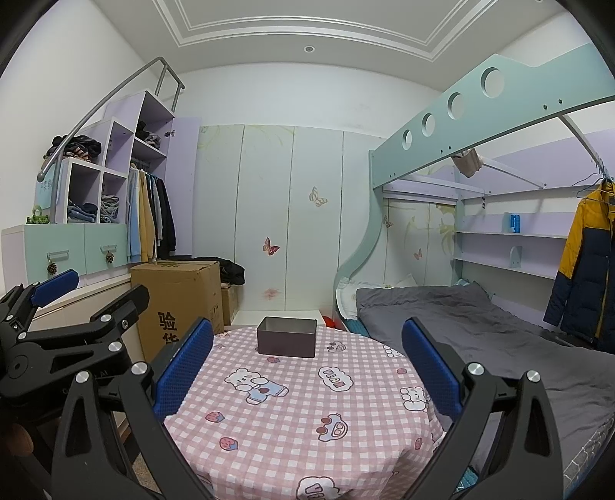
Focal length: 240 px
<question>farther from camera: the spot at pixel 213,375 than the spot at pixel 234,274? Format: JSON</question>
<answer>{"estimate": false}</answer>
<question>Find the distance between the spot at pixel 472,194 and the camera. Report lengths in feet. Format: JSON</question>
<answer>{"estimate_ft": 5.4}</answer>
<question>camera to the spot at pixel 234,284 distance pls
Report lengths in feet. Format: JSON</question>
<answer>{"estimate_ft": 5.1}</answer>
